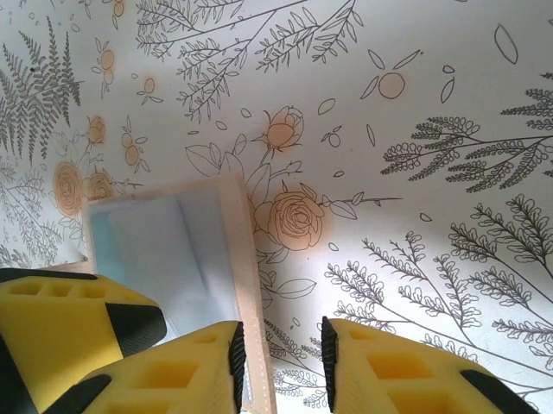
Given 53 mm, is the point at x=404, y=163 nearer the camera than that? no
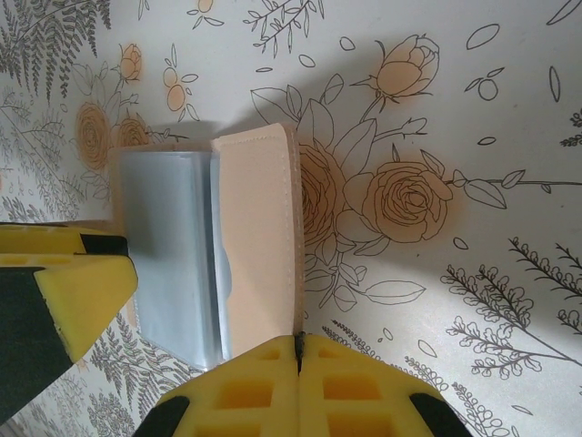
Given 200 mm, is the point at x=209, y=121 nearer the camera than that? yes
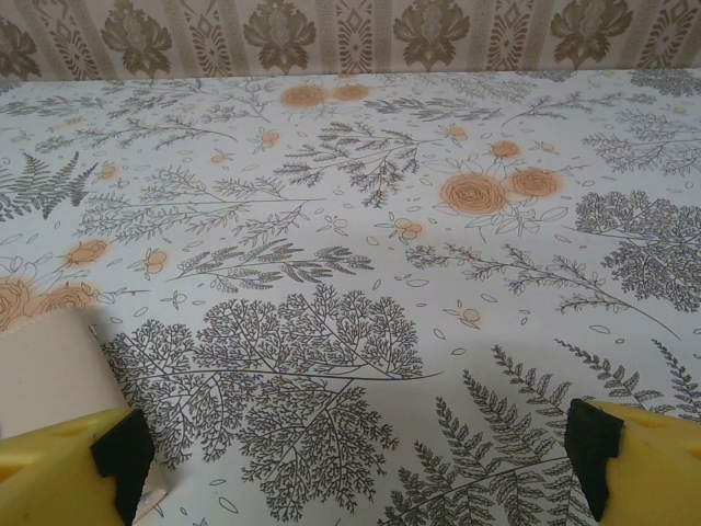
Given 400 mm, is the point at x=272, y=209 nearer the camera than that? yes
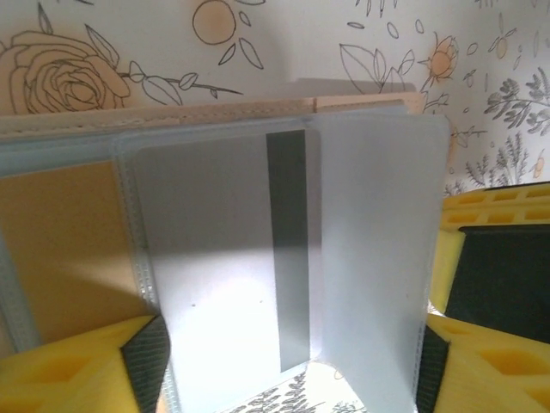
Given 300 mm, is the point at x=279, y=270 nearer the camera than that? yes
